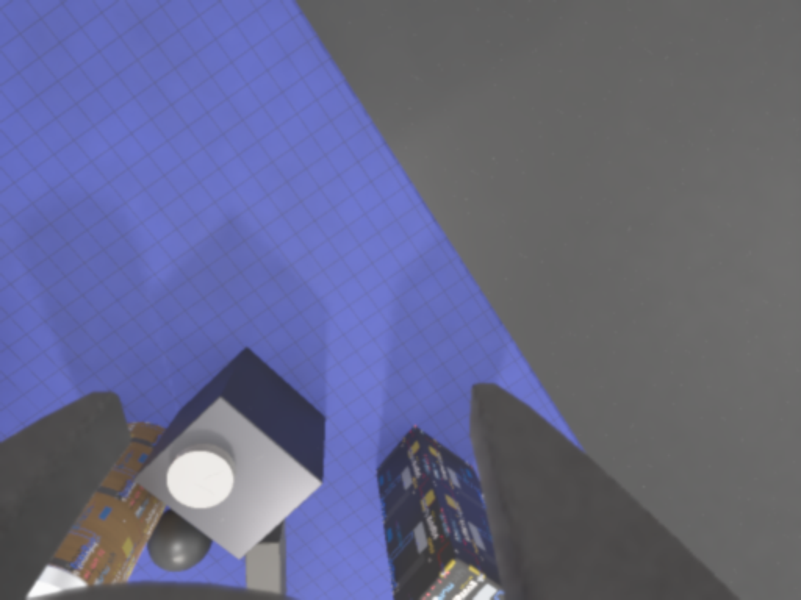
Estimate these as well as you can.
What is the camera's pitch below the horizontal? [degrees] 75
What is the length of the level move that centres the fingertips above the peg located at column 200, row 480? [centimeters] 11.1
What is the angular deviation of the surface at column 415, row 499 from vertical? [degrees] 0
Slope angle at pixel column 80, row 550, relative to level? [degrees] 90
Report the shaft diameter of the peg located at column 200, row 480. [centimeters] 3.1
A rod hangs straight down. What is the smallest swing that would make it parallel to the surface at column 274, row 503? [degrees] 90
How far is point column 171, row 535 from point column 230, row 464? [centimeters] 10.2
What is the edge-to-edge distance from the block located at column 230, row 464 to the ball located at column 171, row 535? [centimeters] 3.4
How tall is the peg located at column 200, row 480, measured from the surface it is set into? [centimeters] 0.8
